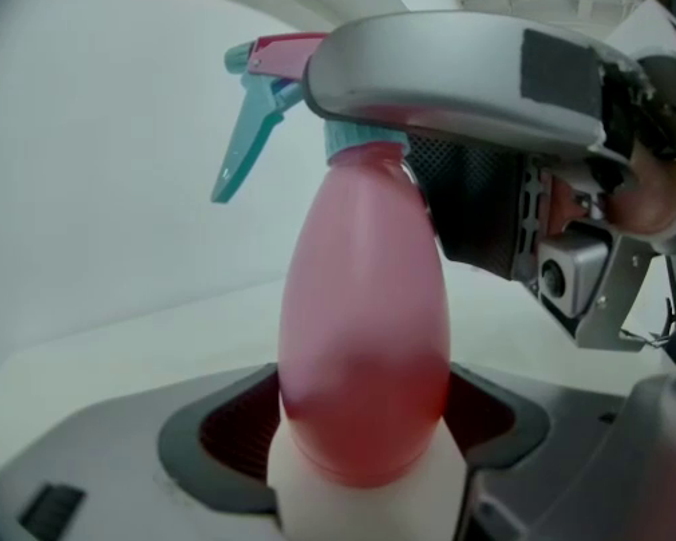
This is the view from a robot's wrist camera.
(1) Is it the case that the spray bottle at column 364, row 327 is closer to the camera than the spot at pixel column 221, row 130? Yes or no?
Solution: Yes.
(2) How much distance separates the camera from the spot at pixel column 508, row 364 (millimeters)?
Solution: About 155 mm.
(3) which one is more distant the spot at pixel column 296, row 205 or the spot at pixel column 518, row 165
Solution: The spot at pixel column 296, row 205.
(4) In terms of distance from the camera, by what margin does the spot at pixel column 184, row 226 exceed the spot at pixel column 434, row 162 (millimeters)?
Solution: About 182 mm.
(5) depth of the spot at pixel column 228, row 240
In millimeters, please.
Solution: About 325 mm.
(6) Distance from the spot at pixel column 228, row 240 to the spray bottle at column 364, row 327 (millimeters)?
Solution: About 328 mm.
